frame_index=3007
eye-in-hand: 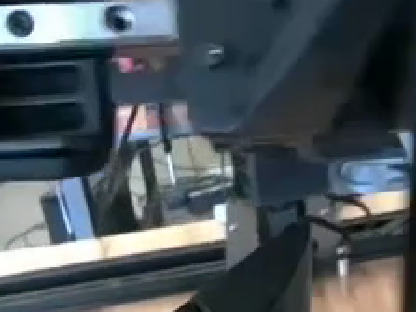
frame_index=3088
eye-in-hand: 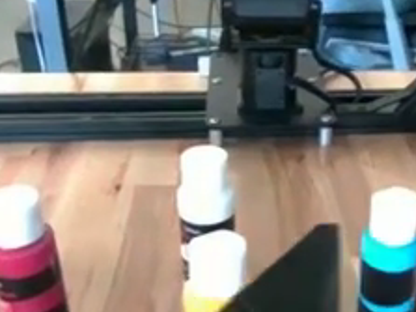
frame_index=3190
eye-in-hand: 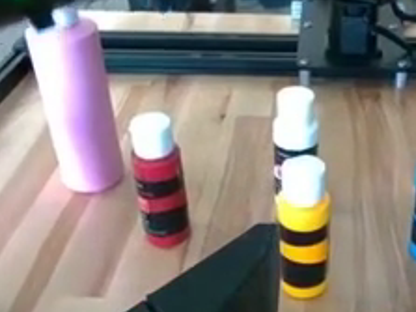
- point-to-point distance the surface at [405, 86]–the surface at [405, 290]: 30.6 centimeters
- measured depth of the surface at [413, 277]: 40.9 centimeters
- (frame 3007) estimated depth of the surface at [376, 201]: 74.0 centimeters
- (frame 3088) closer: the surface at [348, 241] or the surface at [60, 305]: the surface at [60, 305]
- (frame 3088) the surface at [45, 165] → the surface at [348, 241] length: 28.4 centimeters
